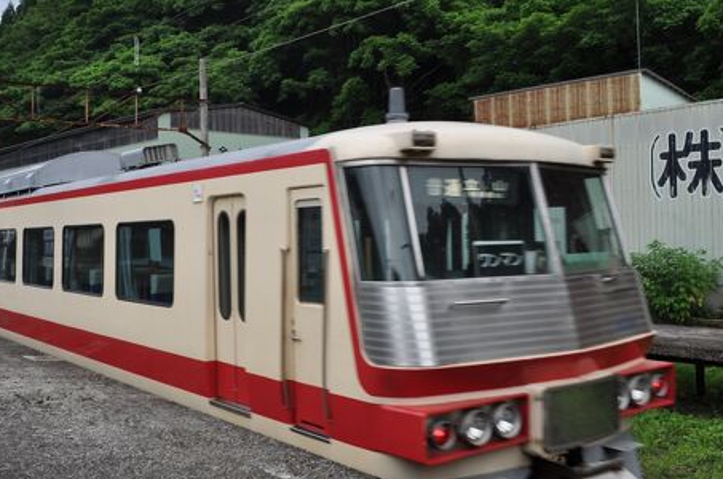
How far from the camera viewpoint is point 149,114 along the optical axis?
1133 inches

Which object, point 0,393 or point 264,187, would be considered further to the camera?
point 0,393

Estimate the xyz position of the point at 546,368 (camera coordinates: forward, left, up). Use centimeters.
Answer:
(466, -103, -71)

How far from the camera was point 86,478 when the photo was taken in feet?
16.4

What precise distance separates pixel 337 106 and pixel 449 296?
31621mm

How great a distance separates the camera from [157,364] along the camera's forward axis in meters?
7.33

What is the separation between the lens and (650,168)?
43.1 feet

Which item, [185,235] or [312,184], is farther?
[185,235]

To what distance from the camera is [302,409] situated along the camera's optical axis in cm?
525

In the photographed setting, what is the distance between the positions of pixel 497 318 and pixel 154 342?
383 centimetres

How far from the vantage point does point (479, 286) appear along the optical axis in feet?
15.2

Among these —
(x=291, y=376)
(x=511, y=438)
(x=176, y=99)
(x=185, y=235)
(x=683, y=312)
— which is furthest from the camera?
(x=176, y=99)

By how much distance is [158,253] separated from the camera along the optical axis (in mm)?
7214

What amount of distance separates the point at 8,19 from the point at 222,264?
80.8 metres

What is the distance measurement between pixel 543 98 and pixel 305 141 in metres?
12.4

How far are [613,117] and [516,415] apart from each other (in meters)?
10.1

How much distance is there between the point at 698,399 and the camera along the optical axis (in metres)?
9.29

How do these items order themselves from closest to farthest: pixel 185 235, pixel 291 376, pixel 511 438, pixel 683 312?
pixel 511 438
pixel 291 376
pixel 185 235
pixel 683 312

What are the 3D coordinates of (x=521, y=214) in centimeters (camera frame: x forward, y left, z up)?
(499, -95, 15)

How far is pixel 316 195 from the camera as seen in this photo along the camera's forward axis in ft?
16.5

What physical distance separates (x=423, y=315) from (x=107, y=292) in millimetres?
4835

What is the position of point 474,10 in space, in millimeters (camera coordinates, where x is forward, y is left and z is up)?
(32976, -4523, 9166)
